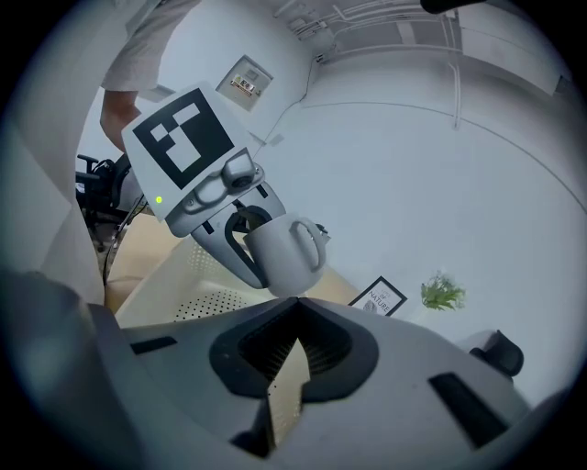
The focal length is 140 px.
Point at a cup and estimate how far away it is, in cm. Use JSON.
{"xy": [280, 253], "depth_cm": 14.3}
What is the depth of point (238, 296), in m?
0.344
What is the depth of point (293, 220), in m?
0.146
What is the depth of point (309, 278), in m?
0.152
